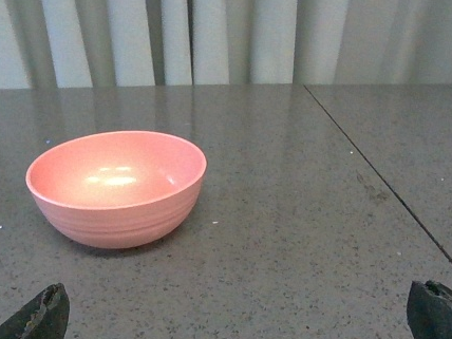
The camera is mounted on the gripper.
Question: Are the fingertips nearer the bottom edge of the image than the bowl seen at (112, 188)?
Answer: yes

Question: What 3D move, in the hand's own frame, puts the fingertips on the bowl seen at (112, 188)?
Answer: left 82 millimetres, then down 118 millimetres, then forward 266 millimetres

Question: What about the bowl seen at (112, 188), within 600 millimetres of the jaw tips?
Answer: yes

